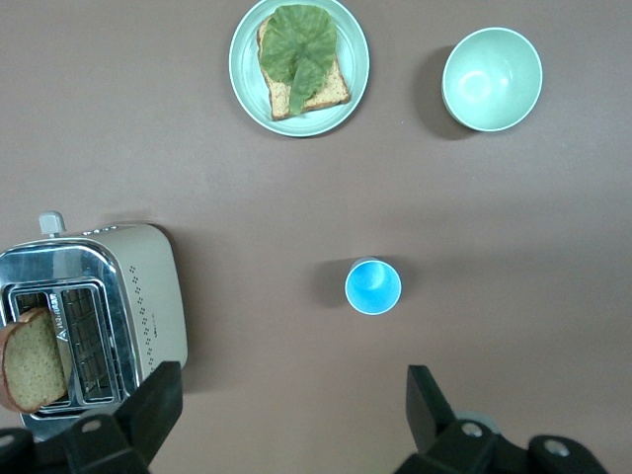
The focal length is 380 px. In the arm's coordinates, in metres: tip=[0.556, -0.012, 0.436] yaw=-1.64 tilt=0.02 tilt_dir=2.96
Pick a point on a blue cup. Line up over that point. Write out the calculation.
Blue cup: at (373, 283)
Spot straight below the gripper: (313, 249)
Gap right in the picture: about 0.094 m
Gap up in the picture: about -0.055 m
Picture right, in the arm's axes = (cos(yaw), sin(yaw)) = (cos(-1.64), sin(-1.64)) = (-0.069, -0.998)
Picture up, in the arm's axes = (-sin(yaw), cos(yaw)) = (0.998, -0.069)
Move = gap right * picture right + gap up * picture up = 0.094 * (-0.069, -0.998) + (-0.055) * (0.998, -0.069) = (-0.061, -0.090) m
New position = tip + move = (0.556, -0.012) + (-0.061, -0.090) = (0.495, -0.102) m
Length of the move = sqrt((-0.061)^2 + (-0.090)^2) = 0.109 m
Lined up before moving (within 0.02 m)? 0.109 >= 0.02, so no
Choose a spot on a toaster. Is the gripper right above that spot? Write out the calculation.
Toaster: at (106, 280)
Spot straight below the gripper: (313, 249)
Gap right in the picture: about -0.232 m
Gap up in the picture: about -0.007 m
Picture right, in the arm's axes = (cos(yaw), sin(yaw)) = (cos(-1.64), sin(-1.64)) = (-0.069, -0.998)
Picture up, in the arm's axes = (-sin(yaw), cos(yaw)) = (0.998, -0.069)
Move = gap right * picture right + gap up * picture up = -0.232 * (-0.069, -0.998) + (-0.007) * (0.998, -0.069) = (0.009, 0.232) m
New position = tip + move = (0.556, -0.012) + (0.009, 0.232) = (0.565, 0.220) m
Length of the move = sqrt(0.009^2 + 0.232^2) = 0.232 m
Lined up (within 0.02 m)? 0.232 >= 0.02, so no
